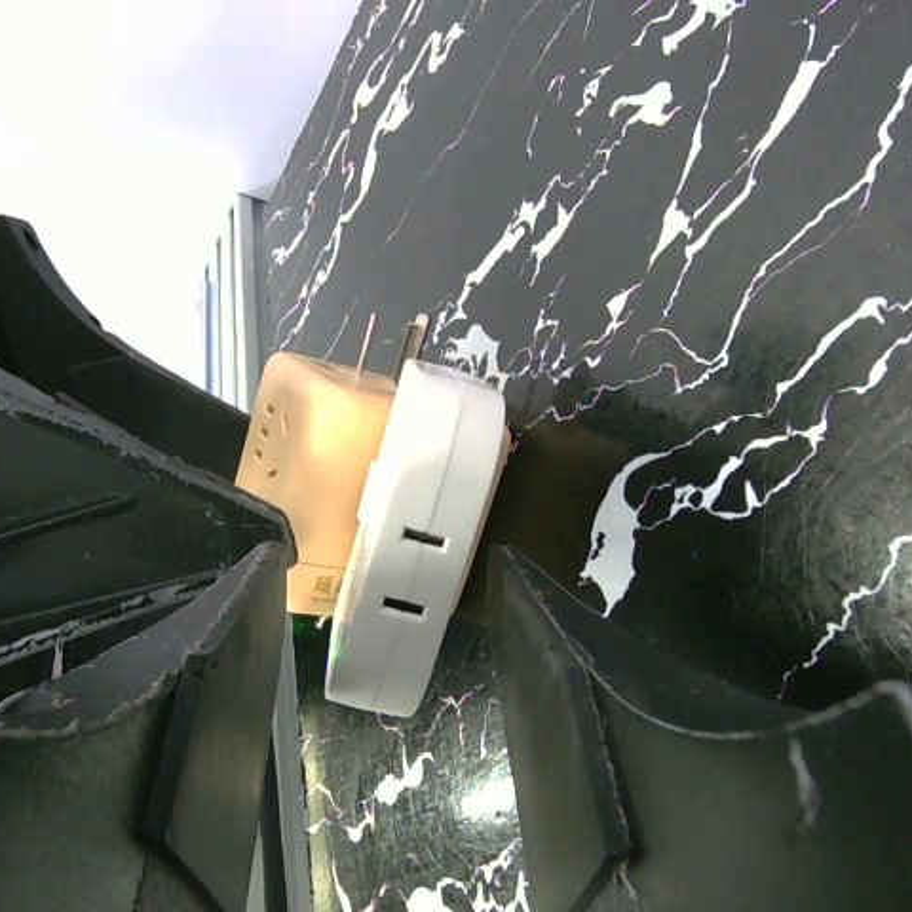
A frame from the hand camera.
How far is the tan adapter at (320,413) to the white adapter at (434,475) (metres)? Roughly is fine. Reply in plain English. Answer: The white adapter at (434,475) lies at a distance from the tan adapter at (320,413) of about 0.04 m.
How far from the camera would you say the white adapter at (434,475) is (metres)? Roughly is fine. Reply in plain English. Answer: The camera is separated from the white adapter at (434,475) by 0.14 m.
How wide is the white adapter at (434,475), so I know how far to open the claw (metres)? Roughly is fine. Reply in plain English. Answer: The width of the white adapter at (434,475) is 0.02 m.
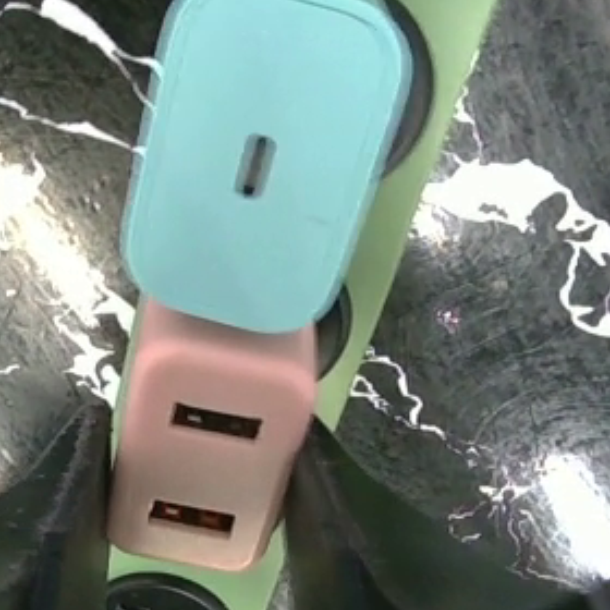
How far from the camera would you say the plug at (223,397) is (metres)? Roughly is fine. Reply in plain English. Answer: The camera is separated from the plug at (223,397) by 0.12 m.
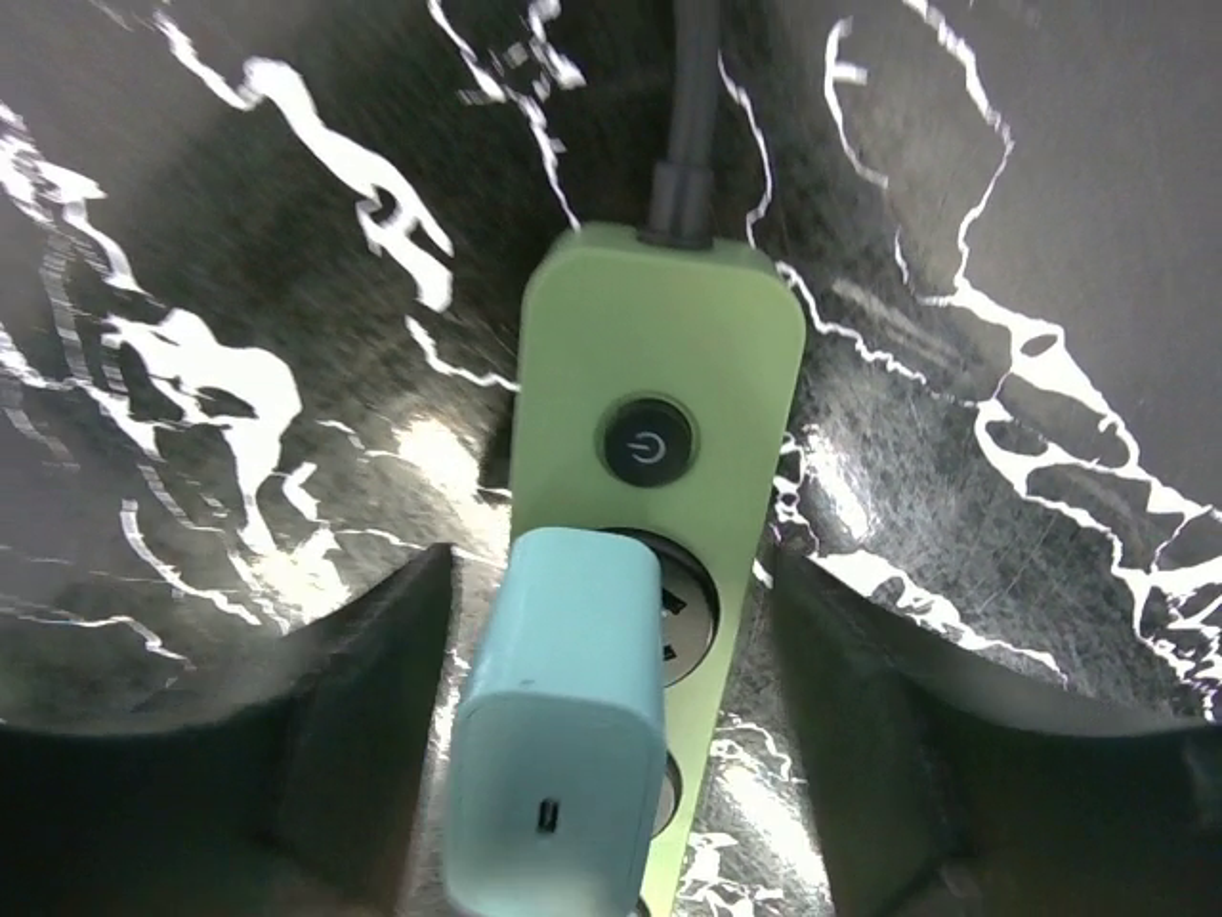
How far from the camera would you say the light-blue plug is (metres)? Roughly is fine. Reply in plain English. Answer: The camera is separated from the light-blue plug by 0.09 m.
